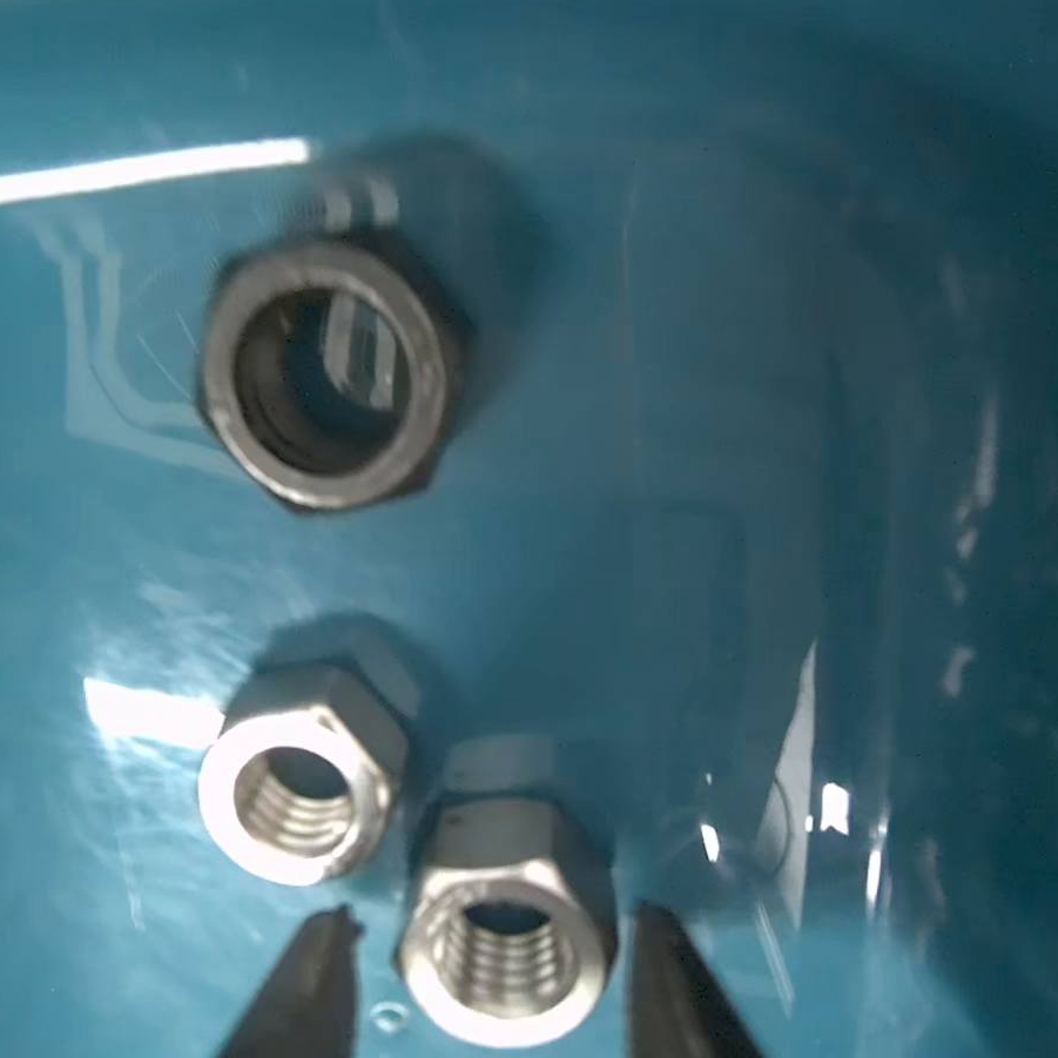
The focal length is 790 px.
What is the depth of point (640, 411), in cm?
8.2
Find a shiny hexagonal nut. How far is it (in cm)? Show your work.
Pixel: (497, 861)
Edges: (412, 897), (618, 945)
Size in pixels = sqrt((618 - 412)**2 + (945 - 897)**2) = 212 px
True size ~ 2.4 cm
Depth = focal length * true size / size in pixels = 790 * 2.4 / 212 = 8.9 cm
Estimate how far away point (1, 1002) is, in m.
0.111
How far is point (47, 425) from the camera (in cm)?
8.7
